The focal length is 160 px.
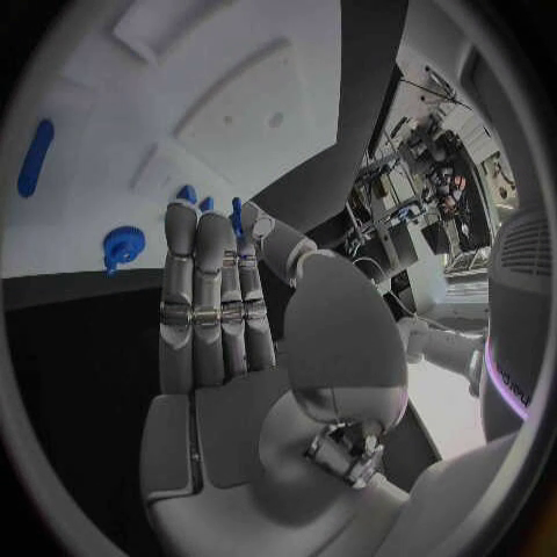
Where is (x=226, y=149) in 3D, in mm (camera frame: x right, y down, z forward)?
(-49, -108, 139)

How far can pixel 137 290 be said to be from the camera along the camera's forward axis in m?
0.315

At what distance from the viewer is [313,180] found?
29.3cm

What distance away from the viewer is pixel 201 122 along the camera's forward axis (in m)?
0.098

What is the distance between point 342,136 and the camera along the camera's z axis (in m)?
0.194

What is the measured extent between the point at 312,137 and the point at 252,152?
0.088 metres

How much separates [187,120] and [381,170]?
4.861 feet

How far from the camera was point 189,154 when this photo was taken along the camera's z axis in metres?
0.121

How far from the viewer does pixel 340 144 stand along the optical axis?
21.2 centimetres

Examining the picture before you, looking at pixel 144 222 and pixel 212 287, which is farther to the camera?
pixel 144 222

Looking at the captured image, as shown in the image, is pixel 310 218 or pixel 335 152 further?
pixel 310 218

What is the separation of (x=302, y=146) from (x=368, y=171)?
121.3 cm

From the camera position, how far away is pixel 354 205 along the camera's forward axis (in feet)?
3.985

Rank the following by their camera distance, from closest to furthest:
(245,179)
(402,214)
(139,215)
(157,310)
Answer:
(139,215) < (245,179) < (157,310) < (402,214)

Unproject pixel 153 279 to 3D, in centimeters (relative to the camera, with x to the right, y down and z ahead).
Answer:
(-29.7, 0.2, 32.1)

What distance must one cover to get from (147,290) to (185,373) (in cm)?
40.8

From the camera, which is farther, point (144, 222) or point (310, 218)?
point (310, 218)

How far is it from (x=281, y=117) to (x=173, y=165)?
116 mm

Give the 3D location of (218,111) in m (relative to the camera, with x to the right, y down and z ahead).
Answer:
(-0.046, -0.111, 0.097)

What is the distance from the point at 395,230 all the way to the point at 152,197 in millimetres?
1547

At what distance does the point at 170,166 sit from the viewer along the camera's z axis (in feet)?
0.392

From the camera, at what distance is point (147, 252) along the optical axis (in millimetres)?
216

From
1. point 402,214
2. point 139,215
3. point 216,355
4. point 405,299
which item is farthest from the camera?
point 405,299
